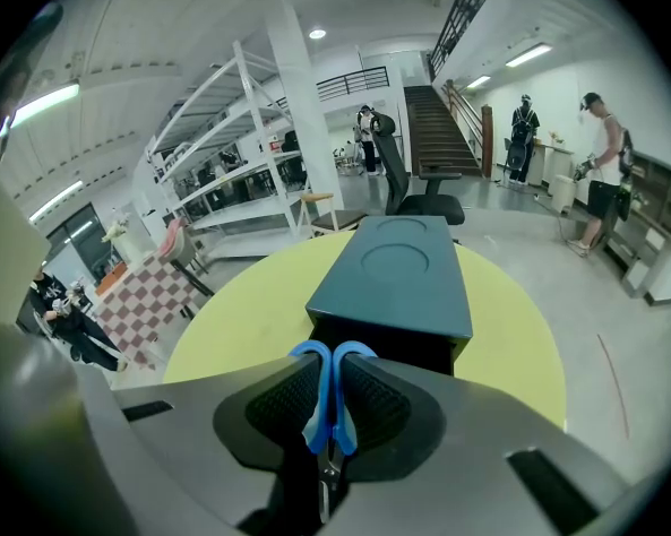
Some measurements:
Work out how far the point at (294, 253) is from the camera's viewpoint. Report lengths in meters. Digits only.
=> 0.409
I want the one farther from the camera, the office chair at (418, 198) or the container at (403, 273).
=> office chair
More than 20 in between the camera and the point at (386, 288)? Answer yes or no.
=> No.
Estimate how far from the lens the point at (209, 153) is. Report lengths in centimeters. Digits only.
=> 149.7
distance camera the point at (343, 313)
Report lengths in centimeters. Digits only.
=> 14.9
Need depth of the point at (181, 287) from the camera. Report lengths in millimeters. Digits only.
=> 940
